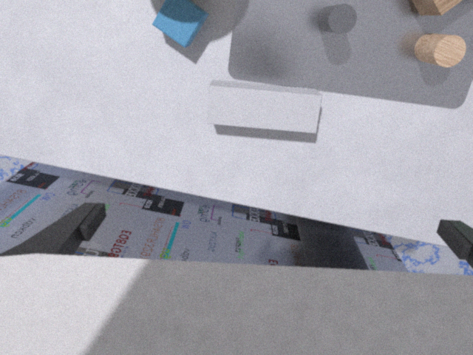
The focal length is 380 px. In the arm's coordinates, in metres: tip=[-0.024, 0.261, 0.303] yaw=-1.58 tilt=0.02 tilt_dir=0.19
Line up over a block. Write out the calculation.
Block: at (264, 107)
Where the gripper would land: (255, 79)
Offset right in the picture ≈ 0.008 m
Offset up in the picture ≈ -0.018 m
Picture right, in the arm's axes = (cos(yaw), sin(yaw)) = (cos(-1.58), sin(-1.58)) = (-0.009, -1.000)
Picture up, in the arm's axes = (-sin(yaw), cos(yaw)) = (1.000, -0.009)
Move = offset right × picture right + offset up × picture up = 0.008 × (-0.009, -1.000) + (-0.018) × (1.000, -0.009) = (-0.018, -0.008) m
Goal = tip + move = (-0.024, 0.261) + (-0.018, -0.008) = (-0.042, 0.253) m
Distance to move = √((-0.018)² + (-0.008)²) = 0.01970 m
Already lined up (within 0.02 m)? 0.01970 < 0.02, so yes
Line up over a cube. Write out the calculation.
Cube: at (180, 20)
Where the gripper would land: (255, 79)
Offset right in the picture ≈ -0.067 m
Offset up in the picture ≈ 0.051 m
Picture right, in the arm's axes = (cos(yaw), sin(yaw)) = (cos(-1.58), sin(-1.58)) = (-0.009, -1.000)
Picture up, in the arm's axes = (-sin(yaw), cos(yaw)) = (1.000, -0.009)
Move = offset right × picture right + offset up × picture up = -0.067 × (-0.009, -1.000) + 0.051 × (1.000, -0.009) = (0.052, 0.067) m
Goal = tip + move = (-0.024, 0.261) + (0.052, 0.067) = (0.028, 0.328) m
Distance to move = √(0.052² + 0.067²) = 0.085 m
Already lined up (within 0.02 m)? 0.085 ≥ 0.02, so no
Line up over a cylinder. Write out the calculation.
Cylinder: at (337, 18)
Where the gripper would land: (255, 79)
Offset right in the picture ≈ 0.059 m
Offset up in the picture ≈ 0.058 m
Picture right, in the arm's axes = (cos(yaw), sin(yaw)) = (cos(-1.58), sin(-1.58)) = (-0.009, -1.000)
Picture up, in the arm's axes = (-sin(yaw), cos(yaw)) = (1.000, -0.009)
Move = offset right × picture right + offset up × picture up = 0.059 × (-0.009, -1.000) + 0.058 × (1.000, -0.009) = (0.057, -0.060) m
Goal = tip + move = (-0.024, 0.261) + (0.057, -0.060) = (0.033, 0.201) m
Distance to move = √(0.057² + (-0.060)²) = 0.083 m
Already lined up (within 0.02 m)? 0.083 ≥ 0.02, so no
